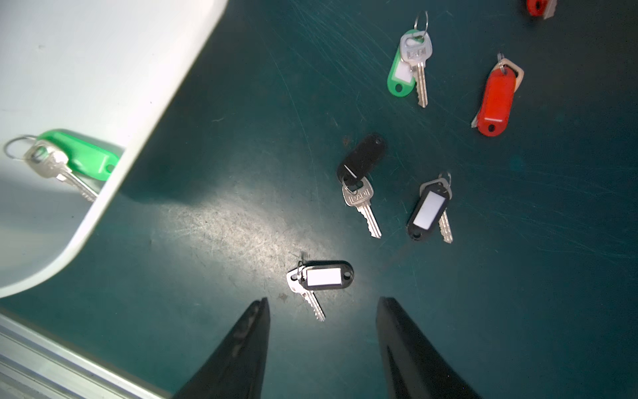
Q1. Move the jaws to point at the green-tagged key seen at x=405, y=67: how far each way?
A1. 6.6cm right and 9.3cm up.

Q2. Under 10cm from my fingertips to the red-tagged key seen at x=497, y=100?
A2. Nope.

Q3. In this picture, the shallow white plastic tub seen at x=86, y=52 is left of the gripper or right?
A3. Left.

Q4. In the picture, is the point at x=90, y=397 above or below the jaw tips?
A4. Below.

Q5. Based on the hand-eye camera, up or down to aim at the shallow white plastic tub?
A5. Up.

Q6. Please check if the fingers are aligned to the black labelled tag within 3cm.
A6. Nope.

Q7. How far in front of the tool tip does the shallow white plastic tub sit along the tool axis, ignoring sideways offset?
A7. 13.5cm.

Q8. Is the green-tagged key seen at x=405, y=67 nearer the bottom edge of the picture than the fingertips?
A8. Nope.

